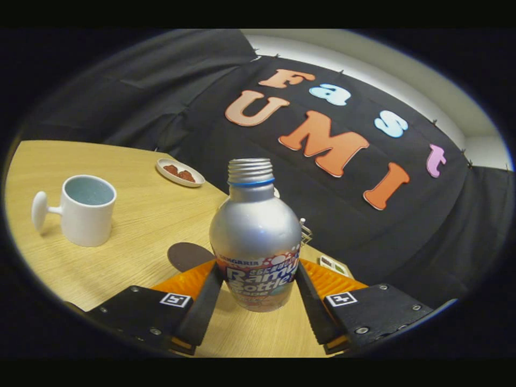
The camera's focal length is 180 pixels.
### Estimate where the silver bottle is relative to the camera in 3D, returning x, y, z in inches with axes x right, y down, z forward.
(0.0, 0.8, 3.8)

